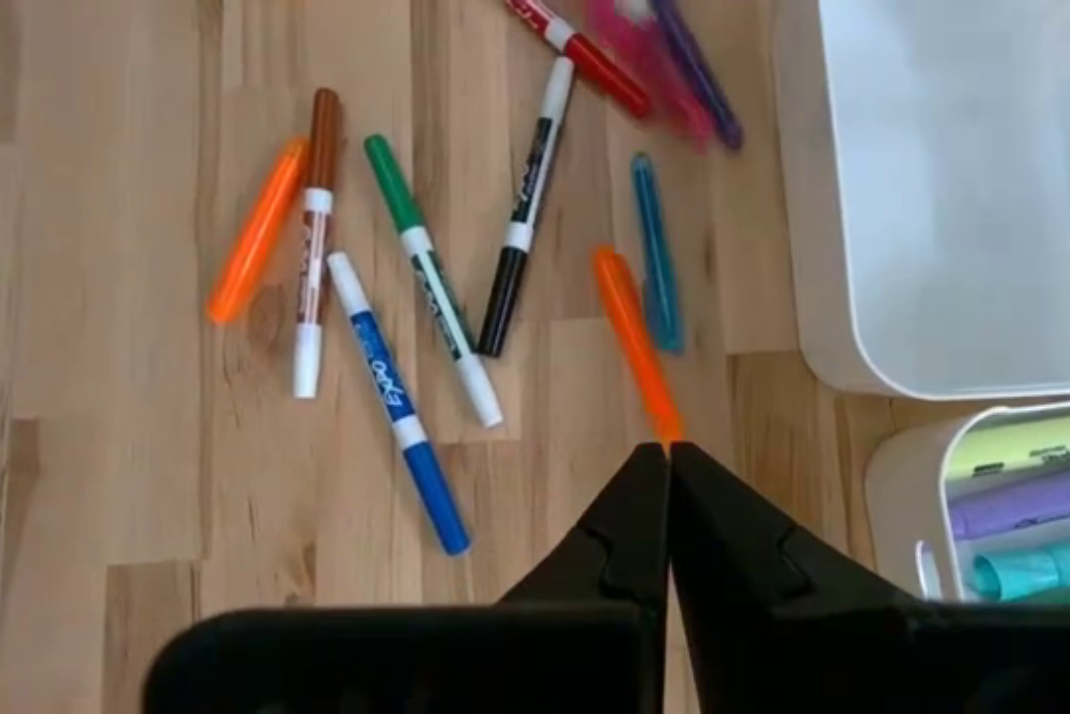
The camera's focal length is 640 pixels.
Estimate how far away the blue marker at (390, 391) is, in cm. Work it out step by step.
True span ≈ 13.7 cm
Edges: (331, 253), (460, 552)
Span in the image = √((460 − 331)² + (552 − 253)²) = 326 px
Depth = focal length × true span / span in the image = 640 × 13.7 / 326 = 26.9 cm
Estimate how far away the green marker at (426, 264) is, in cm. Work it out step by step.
True span ≈ 13.6 cm
Edges: (373, 135), (492, 424)
Span in the image = √((492 − 373)² + (424 − 135)²) = 313 px
Depth = focal length × true span / span in the image = 640 × 13.6 / 313 = 27.8 cm
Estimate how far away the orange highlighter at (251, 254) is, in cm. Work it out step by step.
True span ≈ 8.8 cm
Edges: (219, 322), (306, 139)
Span in the image = √((306 − 219)² + (322 − 139)²) = 203 px
Depth = focal length × true span / span in the image = 640 × 8.8 / 203 = 27.7 cm
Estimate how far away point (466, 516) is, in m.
0.266
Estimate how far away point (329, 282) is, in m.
0.280
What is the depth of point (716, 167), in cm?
28.4
